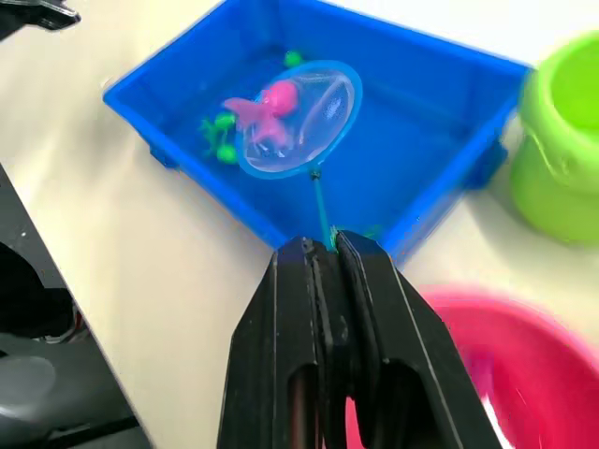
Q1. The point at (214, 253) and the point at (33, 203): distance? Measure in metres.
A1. 0.239m

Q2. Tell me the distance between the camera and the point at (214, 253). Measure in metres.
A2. 0.301m

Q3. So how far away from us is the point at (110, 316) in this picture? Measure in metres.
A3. 0.301m

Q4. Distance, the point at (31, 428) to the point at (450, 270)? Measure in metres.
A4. 0.414m

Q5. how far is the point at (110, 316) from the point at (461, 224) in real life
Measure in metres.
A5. 0.284m

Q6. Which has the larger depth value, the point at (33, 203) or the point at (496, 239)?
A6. the point at (33, 203)

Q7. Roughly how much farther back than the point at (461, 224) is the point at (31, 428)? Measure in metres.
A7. 0.096m

